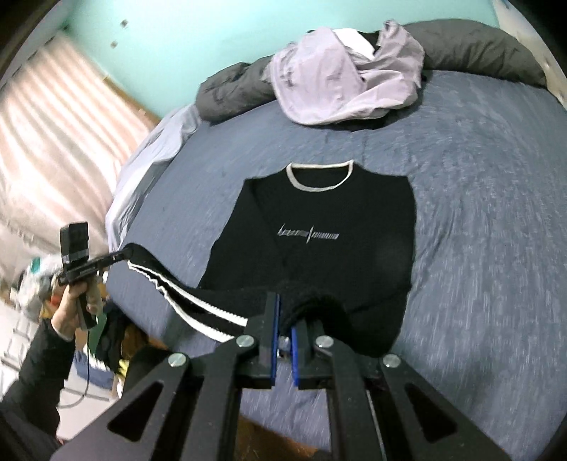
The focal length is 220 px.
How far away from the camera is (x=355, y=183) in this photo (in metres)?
0.414

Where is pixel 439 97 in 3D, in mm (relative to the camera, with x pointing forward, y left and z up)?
(412, -474, 444)

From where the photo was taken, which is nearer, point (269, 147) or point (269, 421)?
point (269, 421)

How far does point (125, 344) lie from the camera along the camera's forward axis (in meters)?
1.009

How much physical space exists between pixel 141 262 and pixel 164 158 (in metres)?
1.109

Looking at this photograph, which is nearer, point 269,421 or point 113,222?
point 269,421

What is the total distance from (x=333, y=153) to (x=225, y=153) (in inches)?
19.35

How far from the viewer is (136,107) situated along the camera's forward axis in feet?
4.635

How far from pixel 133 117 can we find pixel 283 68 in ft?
5.449

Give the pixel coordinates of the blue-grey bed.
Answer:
(496, 231)

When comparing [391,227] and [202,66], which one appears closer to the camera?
[391,227]

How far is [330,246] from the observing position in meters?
0.382

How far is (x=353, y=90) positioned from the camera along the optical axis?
0.517 metres

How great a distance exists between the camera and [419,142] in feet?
1.283

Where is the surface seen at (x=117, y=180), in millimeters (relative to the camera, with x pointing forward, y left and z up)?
(1361, 1369, 530)

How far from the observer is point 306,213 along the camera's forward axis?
0.445 meters

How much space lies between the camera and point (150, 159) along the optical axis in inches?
43.21

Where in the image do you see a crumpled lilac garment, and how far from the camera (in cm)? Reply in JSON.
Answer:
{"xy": [340, 78], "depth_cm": 52.2}

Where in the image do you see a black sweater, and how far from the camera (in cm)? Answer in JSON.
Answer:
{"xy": [319, 212], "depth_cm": 42.9}

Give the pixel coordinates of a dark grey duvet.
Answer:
(478, 49)

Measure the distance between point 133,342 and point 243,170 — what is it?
1.295 metres
